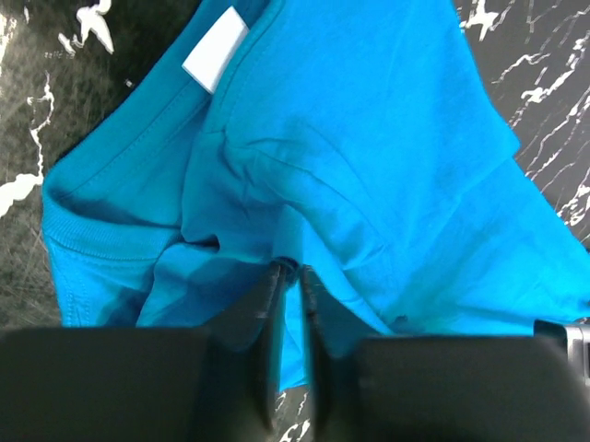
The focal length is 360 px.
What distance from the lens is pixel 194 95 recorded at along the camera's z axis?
0.14 m

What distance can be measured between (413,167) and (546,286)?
11.79 inches

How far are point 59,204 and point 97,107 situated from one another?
3.8 cm

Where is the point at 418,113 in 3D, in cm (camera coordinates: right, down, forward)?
(6.5, -5.9, 19.0)

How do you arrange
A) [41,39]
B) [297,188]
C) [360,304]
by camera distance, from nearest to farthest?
[41,39]
[297,188]
[360,304]

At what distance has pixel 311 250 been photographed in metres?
0.18

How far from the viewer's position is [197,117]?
14.0 cm

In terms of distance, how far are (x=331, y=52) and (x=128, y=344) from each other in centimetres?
14.8

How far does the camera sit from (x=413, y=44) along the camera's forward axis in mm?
166

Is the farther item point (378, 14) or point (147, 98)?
point (378, 14)

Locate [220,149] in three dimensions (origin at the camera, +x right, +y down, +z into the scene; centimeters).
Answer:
(-3.1, -3.1, 14.8)

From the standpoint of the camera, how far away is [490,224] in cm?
28.3

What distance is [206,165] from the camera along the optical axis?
0.15 meters

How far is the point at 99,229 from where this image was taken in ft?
0.45

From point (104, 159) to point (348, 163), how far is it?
4.35 inches

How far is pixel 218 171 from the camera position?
6.01 inches

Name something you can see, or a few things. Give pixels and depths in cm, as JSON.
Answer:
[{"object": "teal t-shirt", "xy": [369, 138], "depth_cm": 18.5}]

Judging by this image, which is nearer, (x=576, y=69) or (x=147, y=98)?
(x=147, y=98)
